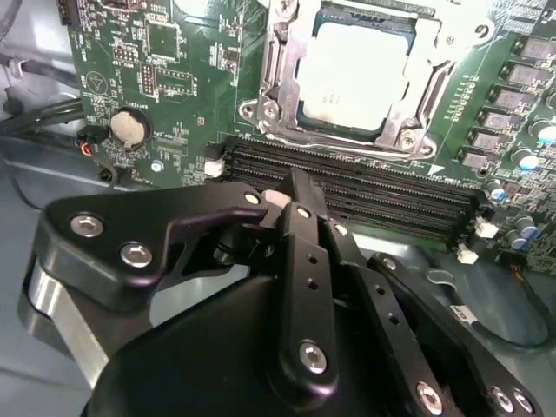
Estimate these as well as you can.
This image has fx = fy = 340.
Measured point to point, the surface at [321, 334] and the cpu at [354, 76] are 125 millimetres apart.
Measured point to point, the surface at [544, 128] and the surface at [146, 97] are 199 millimetres apart.
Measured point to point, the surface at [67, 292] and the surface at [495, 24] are 178 millimetres apart.
